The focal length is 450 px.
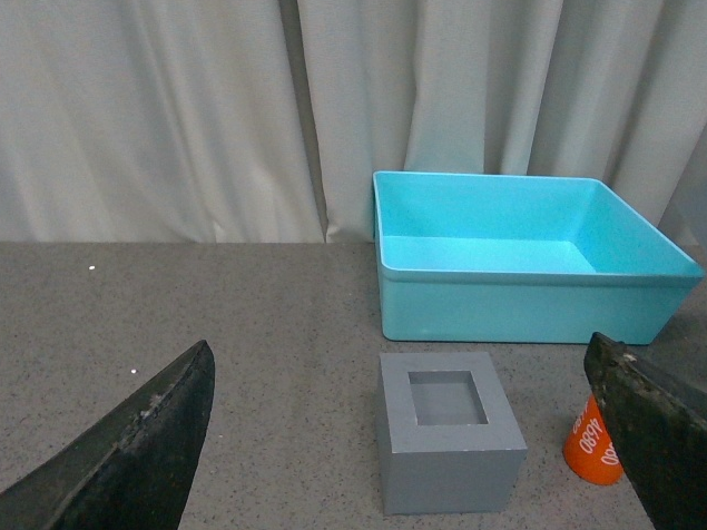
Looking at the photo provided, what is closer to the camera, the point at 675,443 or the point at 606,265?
the point at 675,443

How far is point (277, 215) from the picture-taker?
2.066 ft

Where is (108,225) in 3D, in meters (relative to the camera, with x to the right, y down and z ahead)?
(-0.349, -0.056, 0.630)

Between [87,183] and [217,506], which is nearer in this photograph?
[217,506]

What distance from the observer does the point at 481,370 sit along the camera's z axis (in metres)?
0.344

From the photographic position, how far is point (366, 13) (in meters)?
0.497

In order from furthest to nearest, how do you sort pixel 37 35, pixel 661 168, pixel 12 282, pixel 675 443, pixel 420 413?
pixel 661 168, pixel 12 282, pixel 37 35, pixel 420 413, pixel 675 443

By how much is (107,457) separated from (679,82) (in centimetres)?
71.4

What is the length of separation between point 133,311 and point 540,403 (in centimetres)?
45.0

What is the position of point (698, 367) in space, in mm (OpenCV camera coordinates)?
(362, 108, 461)

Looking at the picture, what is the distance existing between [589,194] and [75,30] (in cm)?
67.9

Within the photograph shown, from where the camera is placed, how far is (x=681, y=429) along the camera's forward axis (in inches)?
2.90

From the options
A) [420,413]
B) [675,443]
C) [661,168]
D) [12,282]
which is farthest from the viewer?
[661,168]

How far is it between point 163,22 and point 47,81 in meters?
0.164

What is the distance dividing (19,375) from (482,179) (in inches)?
23.00

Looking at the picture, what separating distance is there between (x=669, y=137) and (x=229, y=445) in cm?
65.7

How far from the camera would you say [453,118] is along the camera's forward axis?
569 mm

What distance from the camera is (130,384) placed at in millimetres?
420

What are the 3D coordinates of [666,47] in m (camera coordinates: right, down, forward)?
(0.388, -0.270, 0.551)

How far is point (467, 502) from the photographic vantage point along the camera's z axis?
0.320m

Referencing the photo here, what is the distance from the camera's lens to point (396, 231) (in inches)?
25.89

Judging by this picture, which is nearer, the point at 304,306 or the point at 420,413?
the point at 420,413

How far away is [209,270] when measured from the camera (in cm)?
58.7
